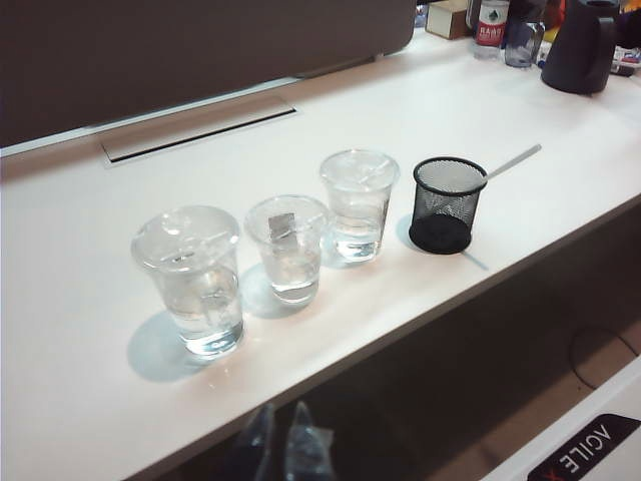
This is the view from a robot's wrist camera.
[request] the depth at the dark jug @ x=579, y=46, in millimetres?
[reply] 945 mm.
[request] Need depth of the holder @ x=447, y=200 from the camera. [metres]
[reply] 0.558 m.
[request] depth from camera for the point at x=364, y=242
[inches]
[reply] 22.6 in.
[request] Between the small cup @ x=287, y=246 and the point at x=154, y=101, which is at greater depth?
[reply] The point at x=154, y=101.
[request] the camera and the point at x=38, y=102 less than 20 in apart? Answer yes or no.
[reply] No.
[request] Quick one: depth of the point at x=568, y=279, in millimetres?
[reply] 1561 mm.
